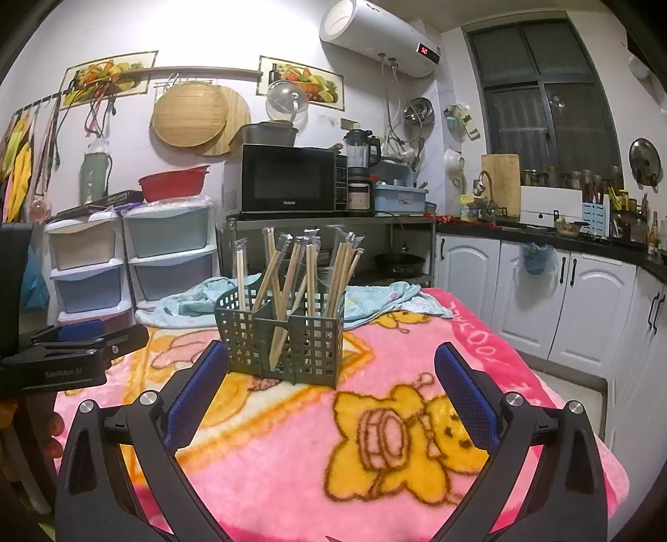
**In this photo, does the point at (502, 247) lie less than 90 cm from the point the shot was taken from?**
No.

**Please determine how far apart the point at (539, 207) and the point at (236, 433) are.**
1982 mm.

